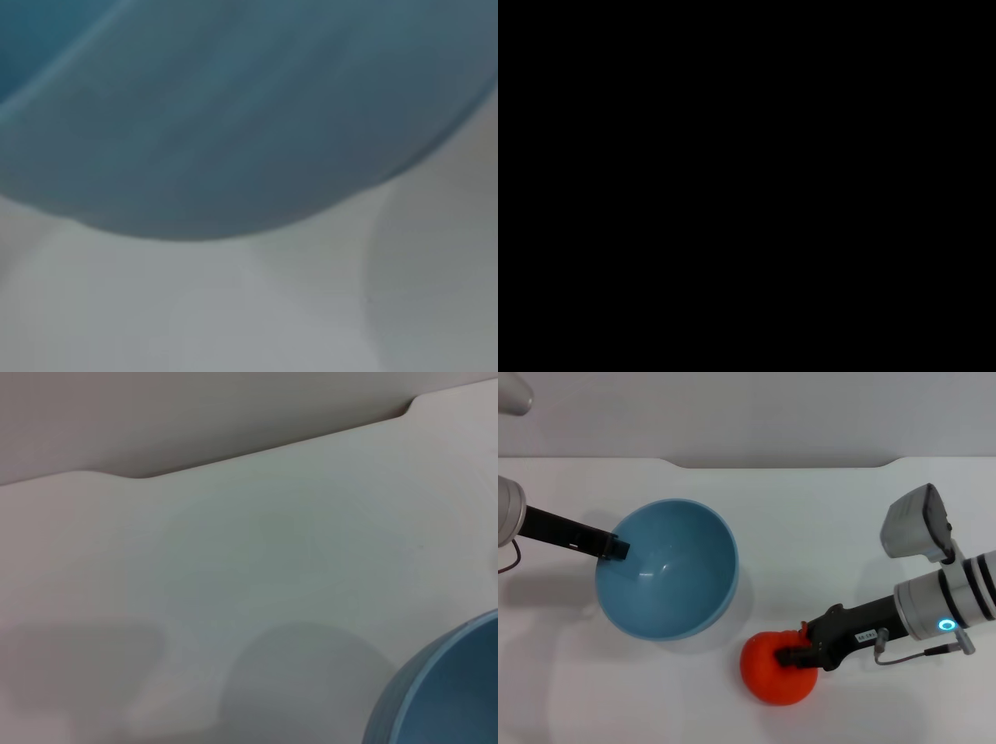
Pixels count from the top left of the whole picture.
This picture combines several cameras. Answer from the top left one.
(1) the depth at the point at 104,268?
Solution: 356 mm
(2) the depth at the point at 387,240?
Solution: 304 mm
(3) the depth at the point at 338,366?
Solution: 283 mm
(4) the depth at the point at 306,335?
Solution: 296 mm
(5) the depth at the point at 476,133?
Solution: 314 mm
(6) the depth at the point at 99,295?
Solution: 349 mm
